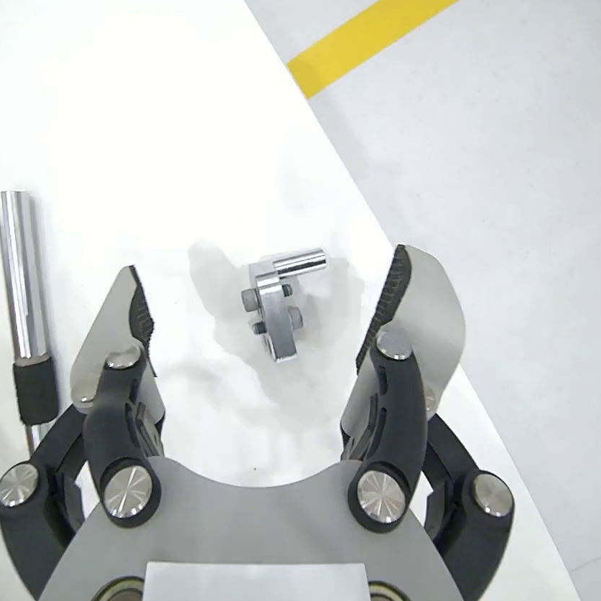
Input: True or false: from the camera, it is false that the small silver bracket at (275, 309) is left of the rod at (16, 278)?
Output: true
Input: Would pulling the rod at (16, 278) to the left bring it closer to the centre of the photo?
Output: no
